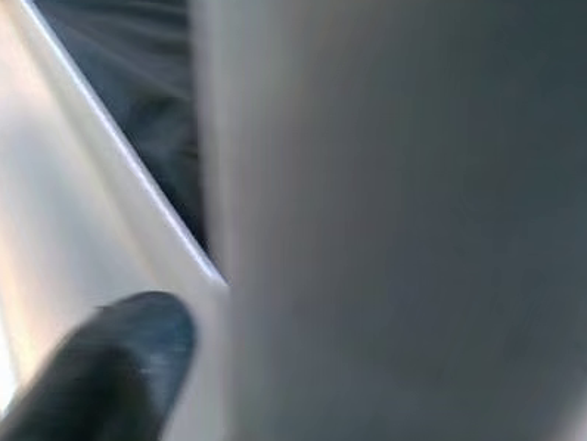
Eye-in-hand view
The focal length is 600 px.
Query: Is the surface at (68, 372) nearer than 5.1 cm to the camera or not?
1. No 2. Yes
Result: 1
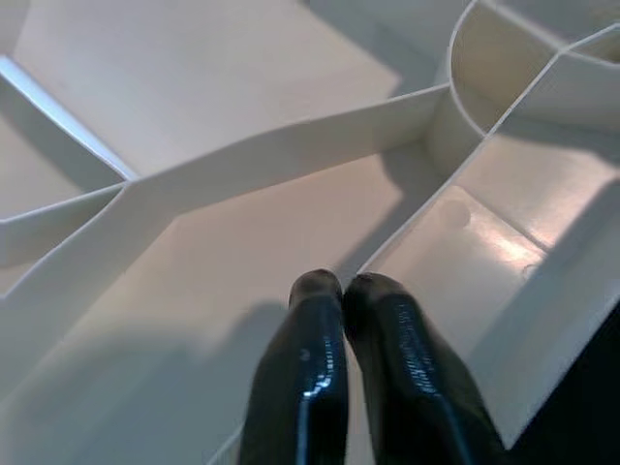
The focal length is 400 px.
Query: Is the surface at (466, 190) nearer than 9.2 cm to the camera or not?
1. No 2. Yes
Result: 1
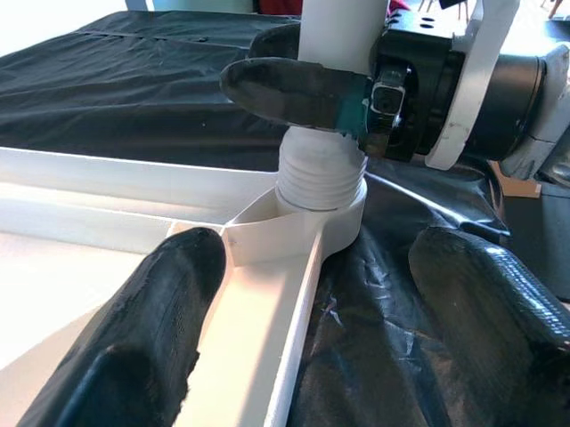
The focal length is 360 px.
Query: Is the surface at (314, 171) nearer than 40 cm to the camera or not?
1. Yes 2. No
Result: 1
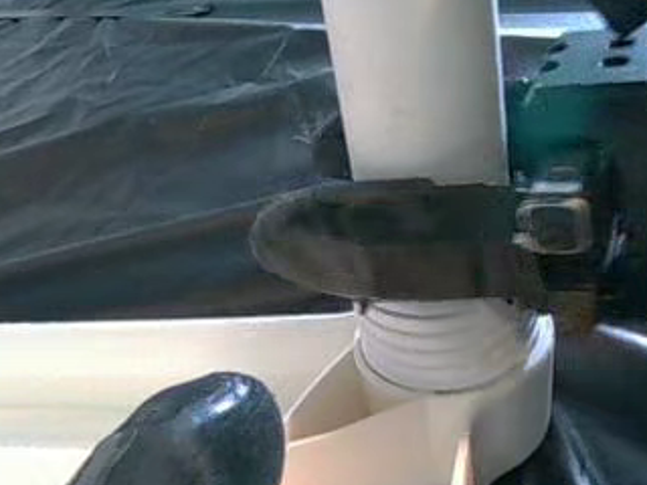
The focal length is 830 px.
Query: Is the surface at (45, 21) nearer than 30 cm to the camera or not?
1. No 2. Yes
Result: 1
